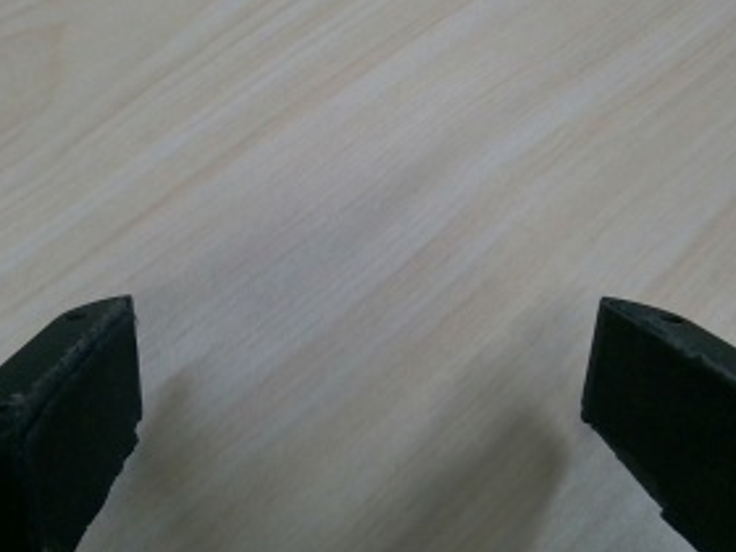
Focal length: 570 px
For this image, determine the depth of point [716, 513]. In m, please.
Roughly 0.074 meters from the viewpoint.
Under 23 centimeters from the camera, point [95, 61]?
yes
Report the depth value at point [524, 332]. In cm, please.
It's about 12.2 centimeters away.
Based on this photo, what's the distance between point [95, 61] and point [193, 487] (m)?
Somewhere around 0.108 meters.
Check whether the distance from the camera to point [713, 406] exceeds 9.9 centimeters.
no
